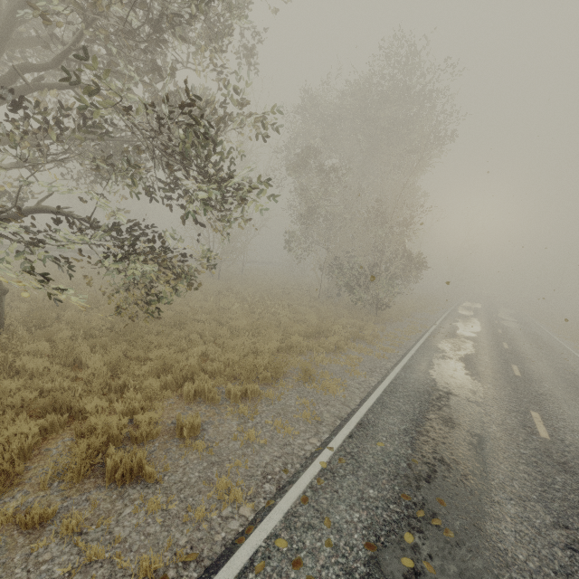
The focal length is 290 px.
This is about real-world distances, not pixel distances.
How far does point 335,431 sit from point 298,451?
41.4 inches

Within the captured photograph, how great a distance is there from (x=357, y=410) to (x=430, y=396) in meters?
2.52

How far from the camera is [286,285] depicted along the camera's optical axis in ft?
86.4

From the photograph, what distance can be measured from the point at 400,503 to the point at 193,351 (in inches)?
247

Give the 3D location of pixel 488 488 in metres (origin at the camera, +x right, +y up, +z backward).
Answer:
(3.26, -3.26, -4.75)

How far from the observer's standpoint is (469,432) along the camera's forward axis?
6.35 metres

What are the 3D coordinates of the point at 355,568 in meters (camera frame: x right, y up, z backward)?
(0.75, -3.14, -3.25)

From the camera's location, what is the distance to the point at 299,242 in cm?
2255

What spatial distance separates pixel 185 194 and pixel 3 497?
20.7ft

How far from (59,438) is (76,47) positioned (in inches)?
300

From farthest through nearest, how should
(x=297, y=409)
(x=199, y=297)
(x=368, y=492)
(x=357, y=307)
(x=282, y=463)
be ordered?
1. (x=357, y=307)
2. (x=199, y=297)
3. (x=297, y=409)
4. (x=282, y=463)
5. (x=368, y=492)

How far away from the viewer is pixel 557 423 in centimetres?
738

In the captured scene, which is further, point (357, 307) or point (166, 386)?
point (357, 307)

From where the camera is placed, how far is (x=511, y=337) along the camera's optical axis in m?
18.0

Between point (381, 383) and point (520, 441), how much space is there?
10.8 ft

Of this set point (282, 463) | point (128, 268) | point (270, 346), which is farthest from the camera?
point (270, 346)

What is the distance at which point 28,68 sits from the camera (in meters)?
6.64

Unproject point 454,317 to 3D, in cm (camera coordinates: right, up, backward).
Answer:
(1344, -225, -2356)

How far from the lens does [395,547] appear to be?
3.55m

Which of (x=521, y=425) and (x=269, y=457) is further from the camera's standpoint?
(x=521, y=425)

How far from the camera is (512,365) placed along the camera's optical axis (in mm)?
11898

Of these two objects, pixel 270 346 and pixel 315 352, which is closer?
pixel 270 346

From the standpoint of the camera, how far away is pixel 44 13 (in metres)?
4.56
